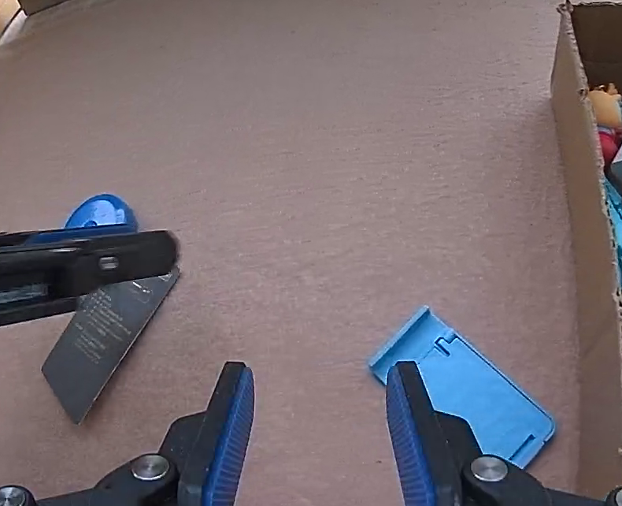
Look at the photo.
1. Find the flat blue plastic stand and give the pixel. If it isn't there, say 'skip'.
(466, 390)
